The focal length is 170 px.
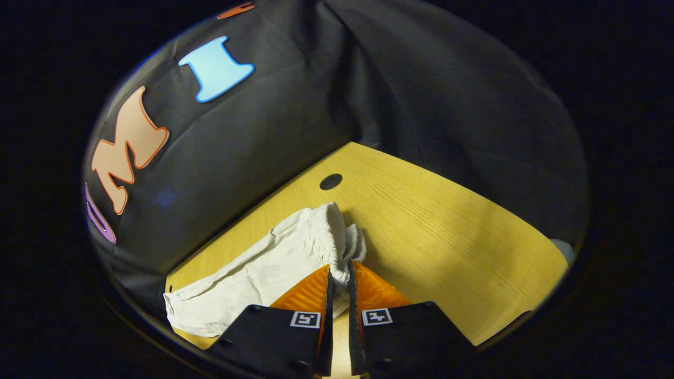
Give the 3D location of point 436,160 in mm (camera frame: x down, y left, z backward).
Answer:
(-115, -300, -442)

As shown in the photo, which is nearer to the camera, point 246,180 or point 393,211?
point 393,211

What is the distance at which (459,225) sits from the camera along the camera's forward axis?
163mm

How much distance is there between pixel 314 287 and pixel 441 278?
0.425 feet

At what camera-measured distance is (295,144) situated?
1.283ft

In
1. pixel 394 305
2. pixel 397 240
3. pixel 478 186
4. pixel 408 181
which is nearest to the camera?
pixel 394 305

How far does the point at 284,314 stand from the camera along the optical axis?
0.059 metres

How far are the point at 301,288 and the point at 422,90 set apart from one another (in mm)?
476

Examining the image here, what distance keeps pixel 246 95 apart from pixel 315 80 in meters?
0.177

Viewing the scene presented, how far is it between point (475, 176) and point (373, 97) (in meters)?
0.386

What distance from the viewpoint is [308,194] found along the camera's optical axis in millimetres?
356

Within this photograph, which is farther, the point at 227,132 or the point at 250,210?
the point at 250,210

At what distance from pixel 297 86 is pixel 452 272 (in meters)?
0.488

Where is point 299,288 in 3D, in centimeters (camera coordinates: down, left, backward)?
(7.2, 2.6, -9.4)

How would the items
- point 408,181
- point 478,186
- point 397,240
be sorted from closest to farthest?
point 397,240 → point 408,181 → point 478,186

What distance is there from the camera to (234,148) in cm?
32.3

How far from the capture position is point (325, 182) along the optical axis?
0.361 m

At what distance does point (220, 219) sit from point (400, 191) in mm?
460

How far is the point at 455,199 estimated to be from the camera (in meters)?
0.190

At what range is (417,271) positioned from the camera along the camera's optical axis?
14.9 centimetres

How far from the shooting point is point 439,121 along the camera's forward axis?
340mm

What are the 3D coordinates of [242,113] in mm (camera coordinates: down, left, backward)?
(-215, 225, -309)
